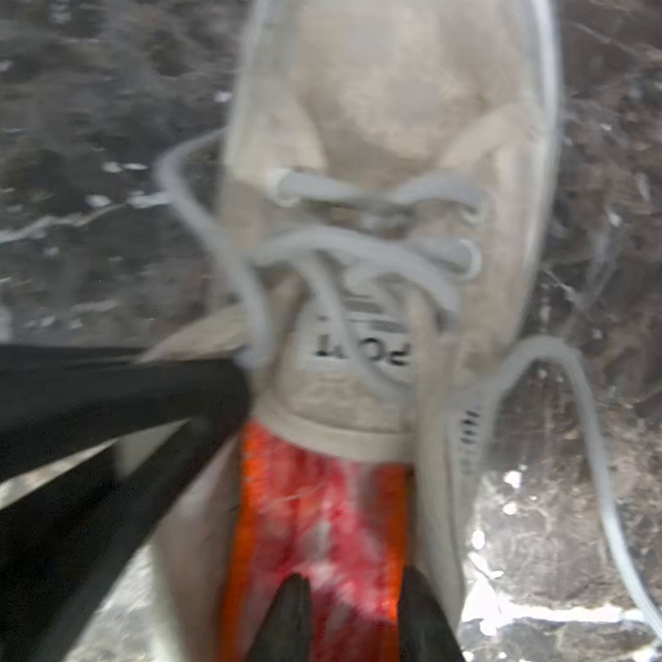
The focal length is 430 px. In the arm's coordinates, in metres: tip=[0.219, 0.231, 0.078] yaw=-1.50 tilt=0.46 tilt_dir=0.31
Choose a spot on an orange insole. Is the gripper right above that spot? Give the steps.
Orange insole: pixel (321, 516)
Going straight down, the gripper lands at: (362, 539)
Error right in the image ≈ -0.012 m
Error up in the image ≈ 0.005 m
Image right, in the arm's axes = (cos(yaw), sin(yaw)) = (cos(-1.50), sin(-1.50)) = (0.071, -0.997)
Image up, in the arm's axes = (-sin(yaw), cos(yaw)) = (0.997, 0.071)
Move = error right · image right + error up · image up = -0.012 · (0.071, -0.997) + 0.005 · (0.997, 0.071) = (0.004, 0.012) m
New position = tip + move = (0.219, 0.231) + (0.004, 0.012) = (0.223, 0.243) m
Length of the move = √(0.004² + 0.012²) = 0.013 m
Lined up (within 0.02 m)? 0.013 < 0.02, so yes
